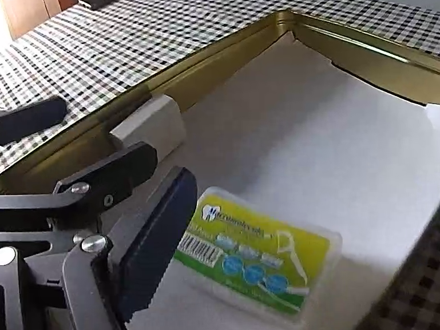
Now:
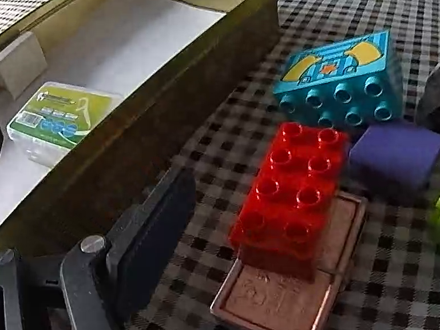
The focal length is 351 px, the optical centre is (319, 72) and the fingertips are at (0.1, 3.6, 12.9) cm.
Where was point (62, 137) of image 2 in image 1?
[265, 292]
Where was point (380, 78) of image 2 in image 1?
out of view
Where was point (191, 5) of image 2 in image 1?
[368, 83]
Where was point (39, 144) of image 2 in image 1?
[229, 295]
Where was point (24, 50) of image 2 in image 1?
[160, 121]
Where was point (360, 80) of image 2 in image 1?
out of view
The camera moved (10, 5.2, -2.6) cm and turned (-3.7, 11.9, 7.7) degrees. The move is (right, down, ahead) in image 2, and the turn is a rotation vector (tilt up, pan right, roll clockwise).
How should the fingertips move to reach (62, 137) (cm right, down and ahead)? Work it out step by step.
Match in image 1: (265, 292)
Lens distortion: too large to triangulate
Estimated depth ≈ 14.7 cm
Right of the camera ≈ -13.7 cm
Down from the camera ≈ 3.4 cm
From the fingertips = (right, down, depth) - fingertips = (-13.7, 3.4, 14.7) - (0.1, 3.6, 12.9) = (-13.8, -0.2, 1.8) cm
Would closing now pinch that exact spot? no
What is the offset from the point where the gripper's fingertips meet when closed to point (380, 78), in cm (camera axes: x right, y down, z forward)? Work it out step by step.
Match in image 1: out of view, so can't triangulate
Estimated depth ≈ 16.3 cm
Right of the camera = (x - centre x) × depth / focal length = (380 - 319) × 16.3 / 351 = 2.8 cm
Down from the camera = (y - centre y) × depth / focal length = (78 - 72) × 16.3 / 351 = 0.3 cm
From the fingertips = (right, down, depth) - fingertips = (2.8, 0.3, 16.3) - (0.1, 3.6, 12.9) = (2.7, -3.3, 3.4) cm
Would closing now pinch that exact spot? no
